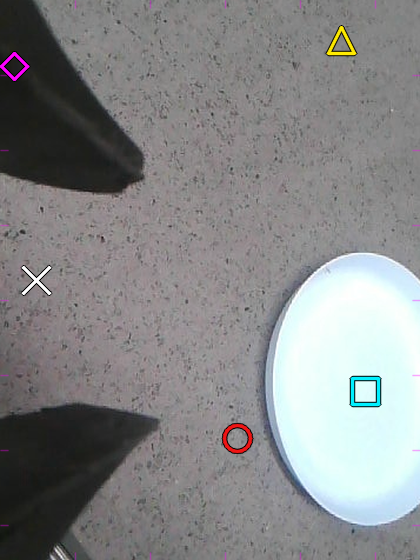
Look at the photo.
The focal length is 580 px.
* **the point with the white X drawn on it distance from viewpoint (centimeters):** 29.5
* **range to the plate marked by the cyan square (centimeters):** 40.3
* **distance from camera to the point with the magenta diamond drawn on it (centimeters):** 7.3
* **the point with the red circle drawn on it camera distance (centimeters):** 34.7
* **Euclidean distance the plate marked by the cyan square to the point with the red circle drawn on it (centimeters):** 11.0
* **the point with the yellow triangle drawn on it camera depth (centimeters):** 44.4
